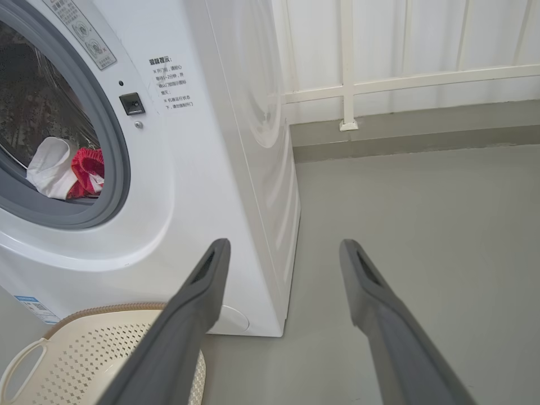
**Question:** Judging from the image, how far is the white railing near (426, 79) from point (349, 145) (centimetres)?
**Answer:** 35.2 cm

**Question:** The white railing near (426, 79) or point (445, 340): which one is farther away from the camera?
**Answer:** The white railing near (426, 79)

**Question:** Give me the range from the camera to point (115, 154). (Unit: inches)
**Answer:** 13.4 in

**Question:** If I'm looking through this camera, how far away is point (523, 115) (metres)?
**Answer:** 0.894 m

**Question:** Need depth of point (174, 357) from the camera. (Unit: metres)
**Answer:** 0.062 m

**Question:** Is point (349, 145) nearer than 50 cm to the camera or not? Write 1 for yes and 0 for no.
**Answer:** 0

